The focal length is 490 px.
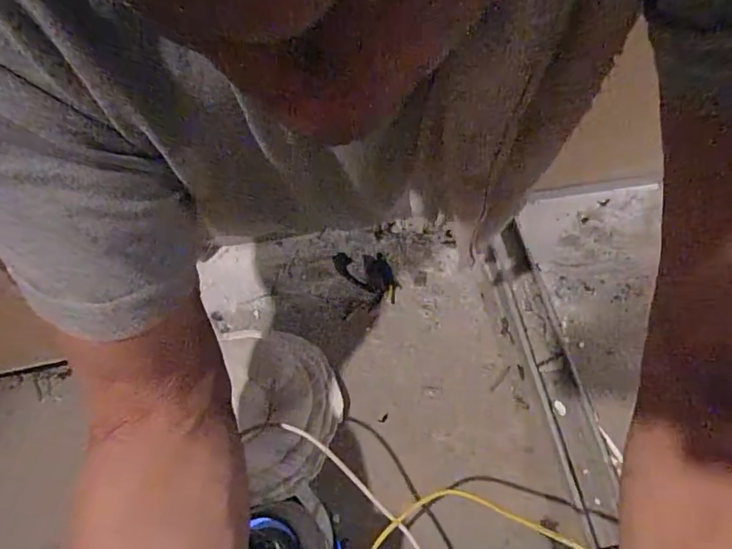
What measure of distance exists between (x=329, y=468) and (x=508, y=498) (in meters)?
0.18

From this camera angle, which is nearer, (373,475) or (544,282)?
(373,475)

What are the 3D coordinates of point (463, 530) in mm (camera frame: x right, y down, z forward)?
(94, 246, 472)

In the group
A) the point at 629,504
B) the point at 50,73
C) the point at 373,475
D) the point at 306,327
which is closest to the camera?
the point at 50,73

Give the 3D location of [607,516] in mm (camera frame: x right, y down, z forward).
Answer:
(233, 234, 474)

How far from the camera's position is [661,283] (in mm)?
261

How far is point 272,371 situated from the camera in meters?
0.51

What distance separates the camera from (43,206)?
206mm

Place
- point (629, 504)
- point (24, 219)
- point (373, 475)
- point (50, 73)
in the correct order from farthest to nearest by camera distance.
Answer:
point (373, 475), point (629, 504), point (24, 219), point (50, 73)

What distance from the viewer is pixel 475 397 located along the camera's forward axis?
529 millimetres

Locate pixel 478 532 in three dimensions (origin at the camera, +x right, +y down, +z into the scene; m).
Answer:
(0.108, 0.248, 0.471)

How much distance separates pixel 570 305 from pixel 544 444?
0.543 feet

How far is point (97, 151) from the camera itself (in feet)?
0.66

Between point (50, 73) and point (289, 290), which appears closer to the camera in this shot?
point (50, 73)

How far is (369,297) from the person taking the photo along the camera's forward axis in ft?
1.86

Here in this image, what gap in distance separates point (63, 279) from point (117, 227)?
0.112 feet

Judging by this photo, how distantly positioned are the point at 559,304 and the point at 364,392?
251mm

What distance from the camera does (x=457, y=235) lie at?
60.5cm

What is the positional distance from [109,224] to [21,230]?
1.36 inches

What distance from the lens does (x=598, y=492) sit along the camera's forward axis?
0.48 metres

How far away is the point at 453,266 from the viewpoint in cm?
59.4

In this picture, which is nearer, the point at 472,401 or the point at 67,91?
the point at 67,91

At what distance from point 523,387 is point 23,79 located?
1.643 ft
